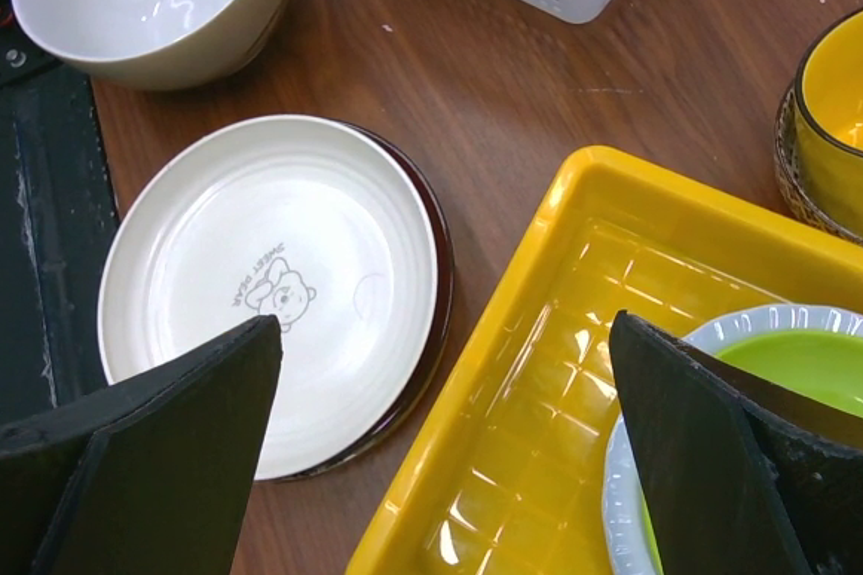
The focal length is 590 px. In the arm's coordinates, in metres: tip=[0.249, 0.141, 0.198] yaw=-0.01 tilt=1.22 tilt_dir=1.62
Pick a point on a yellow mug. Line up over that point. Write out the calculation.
Yellow mug: pixel (860, 115)
Going straight down, the gripper lands at: (502, 399)
Error right in the picture ≈ 0.189 m
Error up in the picture ≈ 0.132 m
Picture right, in the arm's axes = (cos(yaw), sin(yaw)) = (cos(-0.01), sin(-0.01)) = (1.000, -0.010)
Picture up, in the arm's axes = (-sin(yaw), cos(yaw)) = (0.010, 1.000)
Move = error right * picture right + error up * picture up = 0.189 * (1.000, -0.010) + 0.132 * (0.010, 1.000) = (0.190, 0.130) m
Target = tip + move = (0.249, 0.141) + (0.190, 0.130) = (0.439, 0.271) m
Length of the move = sqrt(0.190^2 + 0.130^2) = 0.230 m
Lined up before the move (within 0.02 m)? 0.230 >= 0.02, so no
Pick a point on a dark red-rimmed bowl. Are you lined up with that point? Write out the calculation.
Dark red-rimmed bowl: pixel (444, 281)
Going straight down, the gripper lands at: (502, 399)
Error right in the picture ≈ -0.024 m
Error up in the picture ≈ 0.054 m
Picture right, in the arm's axes = (cos(yaw), sin(yaw)) = (cos(-0.01), sin(-0.01)) = (1.000, -0.010)
Picture up, in the arm's axes = (-sin(yaw), cos(yaw)) = (0.010, 1.000)
Move = error right * picture right + error up * picture up = -0.024 * (1.000, -0.010) + 0.054 * (0.010, 1.000) = (-0.023, 0.054) m
Target = tip + move = (0.249, 0.141) + (-0.023, 0.054) = (0.226, 0.195) m
Length of the move = sqrt((-0.023)^2 + 0.054^2) = 0.059 m
Lined up (within 0.02 m)? 0.059 >= 0.02, so no
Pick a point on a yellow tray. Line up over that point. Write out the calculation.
Yellow tray: pixel (556, 338)
Going straight down, the gripper lands at: (502, 399)
Error right in the picture ≈ 0.031 m
Error up in the picture ≈ 0.032 m
Picture right, in the arm's axes = (cos(yaw), sin(yaw)) = (cos(-0.01), sin(-0.01)) = (1.000, -0.010)
Picture up, in the arm's axes = (-sin(yaw), cos(yaw)) = (0.010, 1.000)
Move = error right * picture right + error up * picture up = 0.031 * (1.000, -0.010) + 0.032 * (0.010, 1.000) = (0.031, 0.032) m
Target = tip + move = (0.249, 0.141) + (0.031, 0.032) = (0.280, 0.173) m
Length of the move = sqrt(0.031^2 + 0.032^2) = 0.045 m
Lined up before the move (within 0.02 m)? 0.045 >= 0.02, so no
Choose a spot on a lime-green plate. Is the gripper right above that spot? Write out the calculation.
Lime-green plate: pixel (808, 382)
Going straight down, the gripper lands at: (502, 399)
Error right in the picture ≈ 0.142 m
Error up in the picture ≈ 0.000 m
Picture right, in the arm's axes = (cos(yaw), sin(yaw)) = (cos(-0.01), sin(-0.01)) = (1.000, -0.010)
Picture up, in the arm's axes = (-sin(yaw), cos(yaw)) = (0.010, 1.000)
Move = error right * picture right + error up * picture up = 0.142 * (1.000, -0.010) + 0.000 * (0.010, 1.000) = (0.142, -0.001) m
Target = tip + move = (0.249, 0.141) + (0.142, -0.001) = (0.391, 0.140) m
Length of the move = sqrt(0.142^2 + (-0.001)^2) = 0.142 m
Lined up (within 0.02 m)? 0.142 >= 0.02, so no
